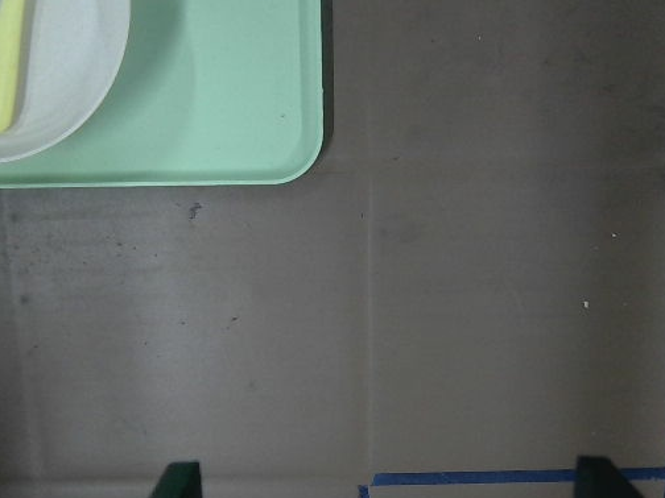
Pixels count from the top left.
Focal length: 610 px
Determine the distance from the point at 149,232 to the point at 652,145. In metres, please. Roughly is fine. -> approximately 0.35 m
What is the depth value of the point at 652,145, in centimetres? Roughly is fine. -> approximately 42 cm
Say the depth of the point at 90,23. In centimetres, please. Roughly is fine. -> approximately 40 cm
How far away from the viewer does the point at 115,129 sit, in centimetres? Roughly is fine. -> approximately 41 cm
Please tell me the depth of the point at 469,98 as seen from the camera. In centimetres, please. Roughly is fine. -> approximately 41 cm
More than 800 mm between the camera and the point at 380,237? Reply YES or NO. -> NO
